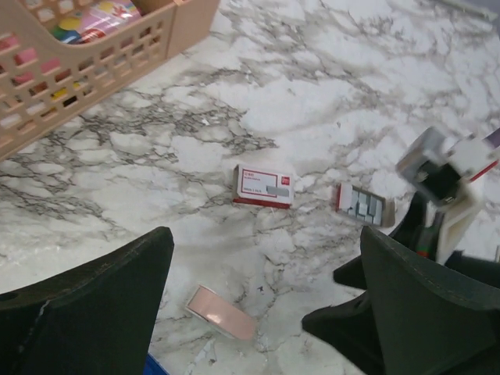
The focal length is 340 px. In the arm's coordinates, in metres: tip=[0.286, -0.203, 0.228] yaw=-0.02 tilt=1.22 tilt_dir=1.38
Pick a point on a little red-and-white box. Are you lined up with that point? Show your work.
Little red-and-white box: at (263, 185)
Going straight down, the gripper lands at: (178, 270)
Gap right in the image ≈ 0.081 m
Gap up in the image ≈ 0.094 m
Image right, in the arm's axes = (cos(yaw), sin(yaw)) = (cos(-0.02), sin(-0.02)) = (1.000, -0.020)
Image up, in the arm's axes = (-sin(yaw), cos(yaw)) = (0.020, 1.000)
Move = gap right × image right + gap up × image up = 0.081 × (1.000, -0.020) + 0.094 × (0.020, 1.000) = (0.083, 0.092) m
Target = tip + move = (0.286, -0.203) + (0.083, 0.092) = (0.369, -0.111) m
Distance to move = √(0.083² + 0.092²) = 0.124 m
Lined up (within 0.02 m)? 0.124 ≥ 0.02, so no
